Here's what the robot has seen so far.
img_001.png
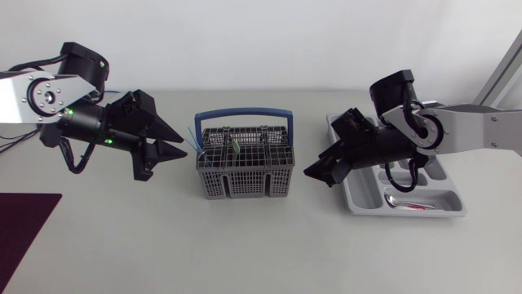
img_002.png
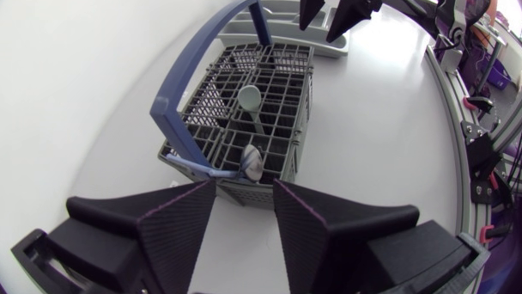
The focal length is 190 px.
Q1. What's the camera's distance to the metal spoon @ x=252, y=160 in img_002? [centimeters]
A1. 15.7

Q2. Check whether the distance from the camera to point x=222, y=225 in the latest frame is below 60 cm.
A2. yes

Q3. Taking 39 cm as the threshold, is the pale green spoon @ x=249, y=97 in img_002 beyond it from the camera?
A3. no

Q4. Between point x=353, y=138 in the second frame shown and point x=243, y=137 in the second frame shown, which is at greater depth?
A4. point x=353, y=138 in the second frame shown

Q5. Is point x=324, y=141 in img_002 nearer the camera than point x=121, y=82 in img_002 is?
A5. yes

